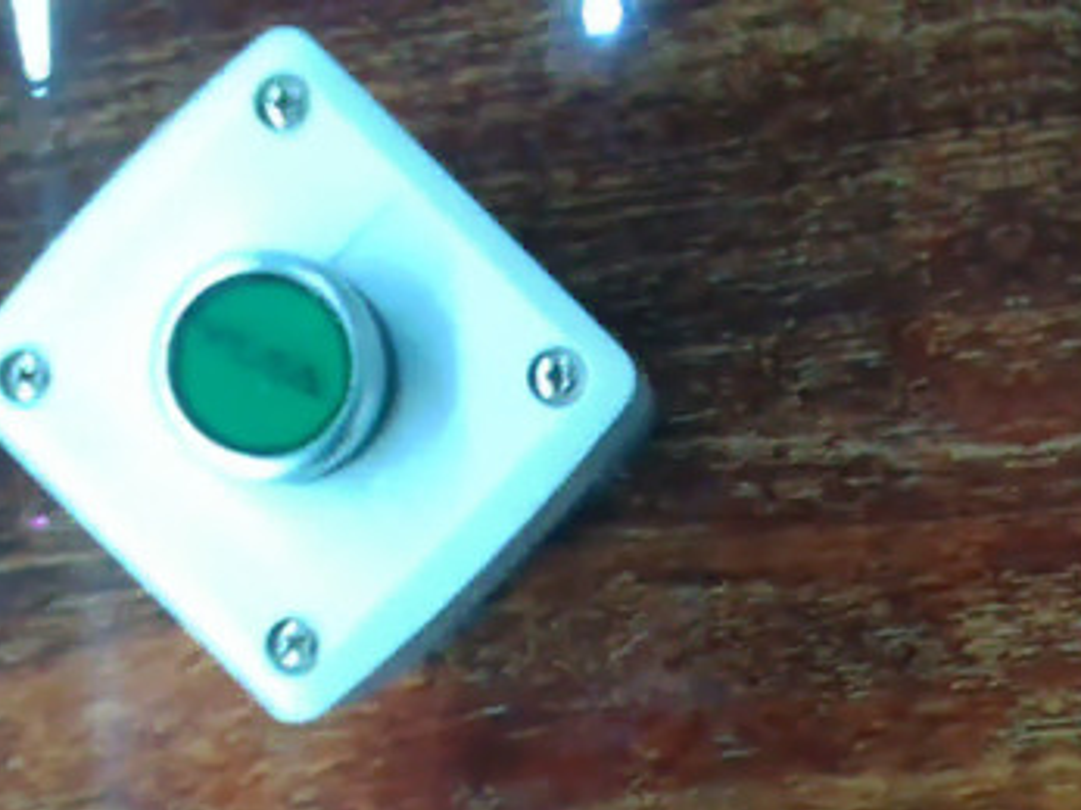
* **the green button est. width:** 0.023m
